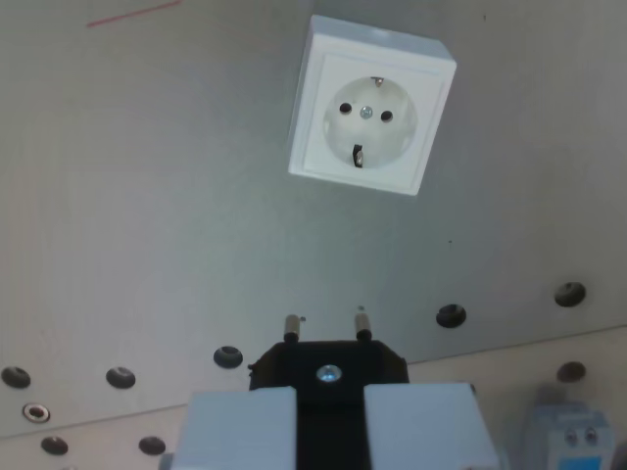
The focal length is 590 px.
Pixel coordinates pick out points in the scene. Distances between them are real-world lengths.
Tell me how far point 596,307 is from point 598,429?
0.073m

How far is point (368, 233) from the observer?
33.2 centimetres

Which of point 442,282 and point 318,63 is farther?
point 442,282

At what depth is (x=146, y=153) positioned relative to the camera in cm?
30.9

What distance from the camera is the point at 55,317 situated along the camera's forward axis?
0.357 metres

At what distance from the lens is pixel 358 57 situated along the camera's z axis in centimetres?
24.0

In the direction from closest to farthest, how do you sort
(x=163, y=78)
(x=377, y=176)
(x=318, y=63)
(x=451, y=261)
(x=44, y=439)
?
(x=318, y=63) < (x=377, y=176) < (x=163, y=78) < (x=451, y=261) < (x=44, y=439)

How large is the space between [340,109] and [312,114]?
0.066ft

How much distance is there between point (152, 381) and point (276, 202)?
0.492 ft

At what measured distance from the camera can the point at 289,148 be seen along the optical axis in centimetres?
30.5

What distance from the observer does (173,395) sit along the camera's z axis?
0.387 meters

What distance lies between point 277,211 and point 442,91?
4.59 inches

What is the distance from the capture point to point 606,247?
0.339 metres

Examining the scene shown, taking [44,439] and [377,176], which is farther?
[44,439]

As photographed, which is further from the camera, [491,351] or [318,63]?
[491,351]

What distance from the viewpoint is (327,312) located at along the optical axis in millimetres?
357

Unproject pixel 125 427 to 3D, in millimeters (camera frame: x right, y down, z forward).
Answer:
(-127, 120, 401)

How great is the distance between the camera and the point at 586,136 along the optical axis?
309 millimetres

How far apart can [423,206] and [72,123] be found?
0.187 metres

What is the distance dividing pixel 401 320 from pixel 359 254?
53 millimetres

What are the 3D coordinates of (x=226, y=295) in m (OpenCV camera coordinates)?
(-0.052, 0.028, 0.350)

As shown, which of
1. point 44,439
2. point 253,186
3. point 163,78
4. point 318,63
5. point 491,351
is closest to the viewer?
point 318,63

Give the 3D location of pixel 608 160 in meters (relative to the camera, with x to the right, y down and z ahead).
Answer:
(0.154, -0.046, 0.315)
